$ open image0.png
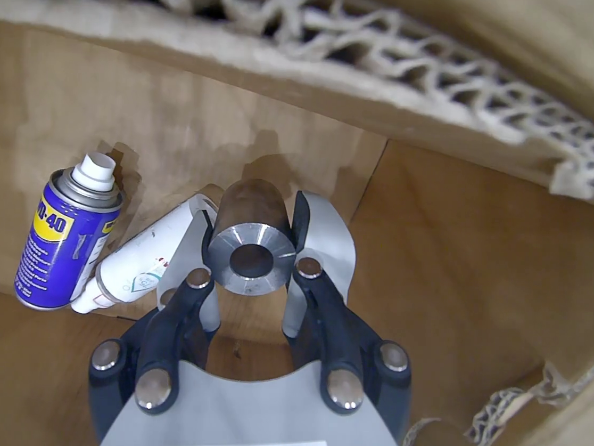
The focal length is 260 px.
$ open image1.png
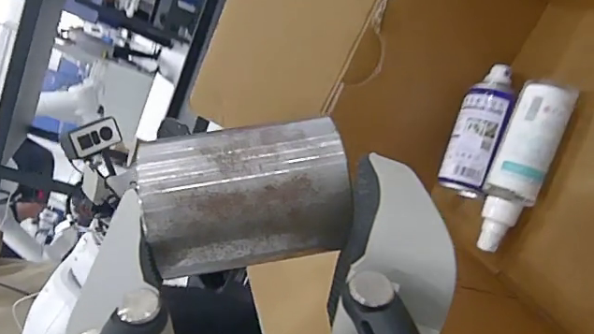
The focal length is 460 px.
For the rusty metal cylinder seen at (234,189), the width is three centimetres.
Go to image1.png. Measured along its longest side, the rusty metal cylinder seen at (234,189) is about five centimetres.
